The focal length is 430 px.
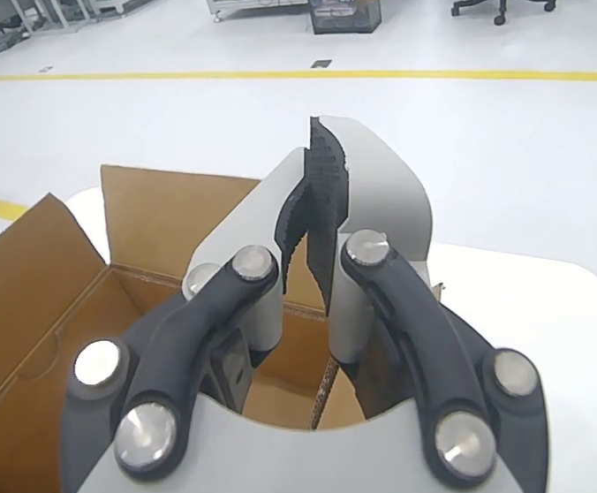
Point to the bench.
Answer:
[562,318]

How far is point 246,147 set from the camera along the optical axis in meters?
2.00

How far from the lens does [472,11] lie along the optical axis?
2.57 metres

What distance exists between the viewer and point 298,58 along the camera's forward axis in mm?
2574

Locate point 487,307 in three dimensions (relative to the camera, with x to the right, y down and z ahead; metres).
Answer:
(0.235, 0.077, 0.545)

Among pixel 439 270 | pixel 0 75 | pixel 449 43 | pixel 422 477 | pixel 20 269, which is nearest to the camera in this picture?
pixel 422 477

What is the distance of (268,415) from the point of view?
0.52 m

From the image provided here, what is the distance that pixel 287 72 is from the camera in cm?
246.2

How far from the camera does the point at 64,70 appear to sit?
3.33 m

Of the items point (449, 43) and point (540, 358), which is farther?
point (449, 43)

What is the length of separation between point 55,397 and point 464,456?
52.1cm

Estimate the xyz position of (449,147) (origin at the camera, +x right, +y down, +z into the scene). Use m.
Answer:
(0.622, -0.398, 1.691)

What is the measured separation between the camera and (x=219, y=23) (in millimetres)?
3387

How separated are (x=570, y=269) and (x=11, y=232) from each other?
64.3 cm

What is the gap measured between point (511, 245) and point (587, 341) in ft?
2.96

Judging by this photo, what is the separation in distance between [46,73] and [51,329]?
374.9cm

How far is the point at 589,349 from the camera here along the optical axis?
0.48 m

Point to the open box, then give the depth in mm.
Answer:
(29, 374), 459 mm

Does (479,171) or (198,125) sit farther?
(198,125)
